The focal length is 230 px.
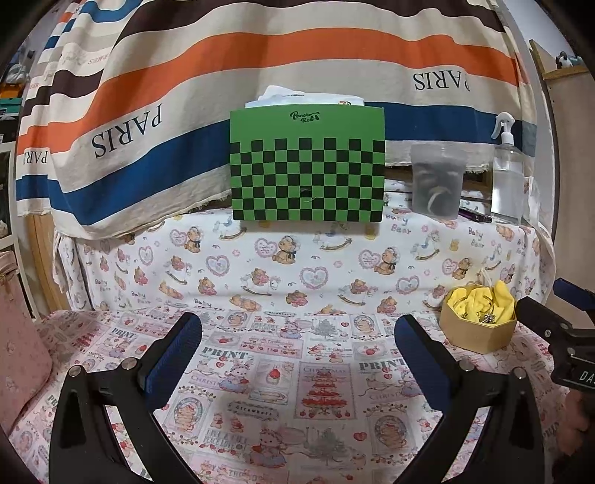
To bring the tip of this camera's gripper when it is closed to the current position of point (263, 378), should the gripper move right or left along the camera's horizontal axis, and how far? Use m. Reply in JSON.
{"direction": "left", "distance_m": 0.032}

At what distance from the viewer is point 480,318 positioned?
0.235 metres

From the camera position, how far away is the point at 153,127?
24.2 centimetres

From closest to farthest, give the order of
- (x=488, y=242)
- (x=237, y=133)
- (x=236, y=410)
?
(x=236, y=410) < (x=237, y=133) < (x=488, y=242)

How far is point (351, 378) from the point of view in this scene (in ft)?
0.660

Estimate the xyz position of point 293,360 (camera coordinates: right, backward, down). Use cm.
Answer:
(-0.3, -22.9, 12.2)

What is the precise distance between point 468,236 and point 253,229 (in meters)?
0.302

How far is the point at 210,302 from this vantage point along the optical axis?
1.087 feet

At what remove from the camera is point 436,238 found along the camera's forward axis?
27.2 cm

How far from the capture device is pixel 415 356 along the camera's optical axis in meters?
0.080

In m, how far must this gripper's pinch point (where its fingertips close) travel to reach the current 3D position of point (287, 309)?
0.203

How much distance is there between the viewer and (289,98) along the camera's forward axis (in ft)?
0.806

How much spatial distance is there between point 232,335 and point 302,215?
17.3cm

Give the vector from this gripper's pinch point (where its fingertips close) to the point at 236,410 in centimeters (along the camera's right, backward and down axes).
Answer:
(-5.2, -2.9, 10.7)

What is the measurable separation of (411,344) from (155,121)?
0.368 m

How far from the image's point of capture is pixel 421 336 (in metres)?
0.081

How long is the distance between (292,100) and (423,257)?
271mm

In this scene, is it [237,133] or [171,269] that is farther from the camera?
[171,269]

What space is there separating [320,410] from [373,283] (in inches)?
7.09

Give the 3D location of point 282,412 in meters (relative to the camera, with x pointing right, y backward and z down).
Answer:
(-0.012, -0.163, 0.143)

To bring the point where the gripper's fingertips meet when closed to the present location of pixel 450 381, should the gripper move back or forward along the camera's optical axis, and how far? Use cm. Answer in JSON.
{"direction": "back", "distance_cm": 7.7}

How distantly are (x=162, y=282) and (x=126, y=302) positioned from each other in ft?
0.400

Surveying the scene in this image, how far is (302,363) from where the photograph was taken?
0.225m

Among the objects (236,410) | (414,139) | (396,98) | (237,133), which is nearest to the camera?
(236,410)

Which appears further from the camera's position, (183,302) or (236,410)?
(183,302)

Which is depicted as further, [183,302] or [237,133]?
[183,302]

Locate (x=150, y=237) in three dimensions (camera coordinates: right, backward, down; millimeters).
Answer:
(-225, -303, -17)
